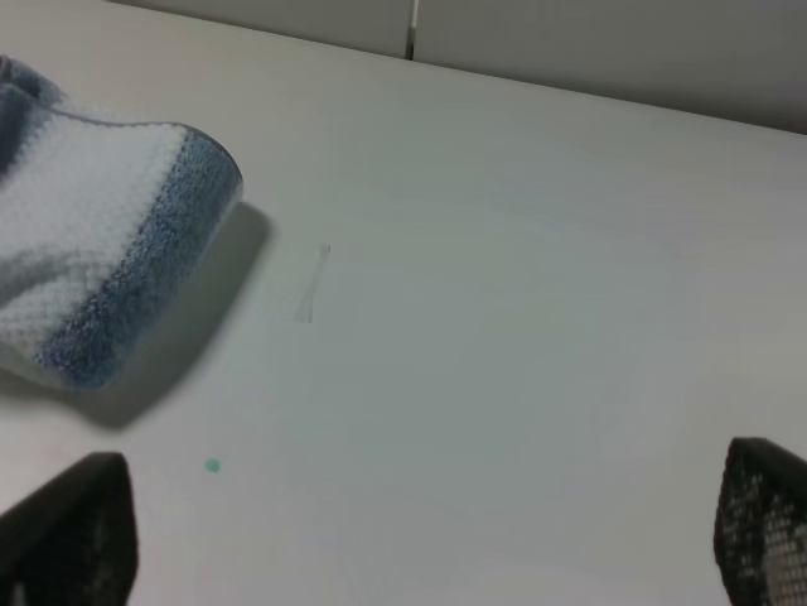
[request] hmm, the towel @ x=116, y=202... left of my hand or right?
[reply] Should be left.
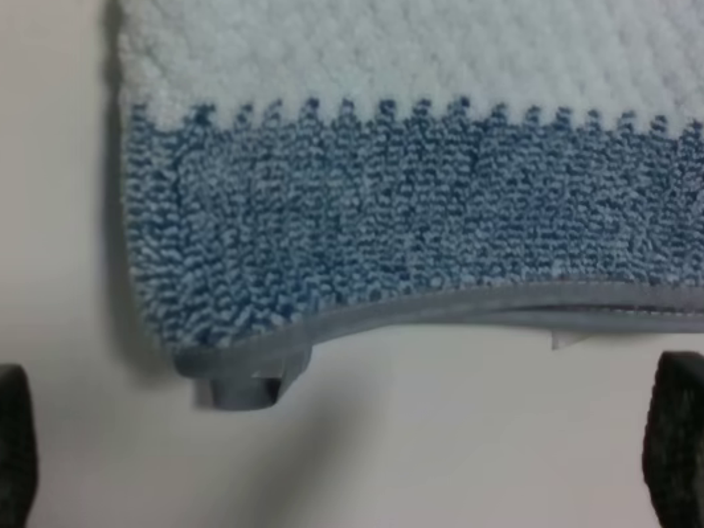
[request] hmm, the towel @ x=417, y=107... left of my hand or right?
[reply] Should be right.
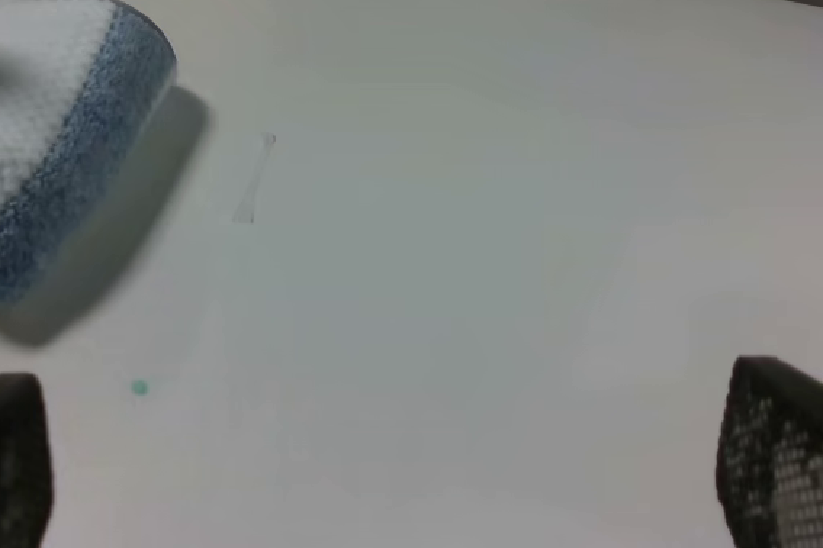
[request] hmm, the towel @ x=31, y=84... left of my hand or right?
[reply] Should be left.
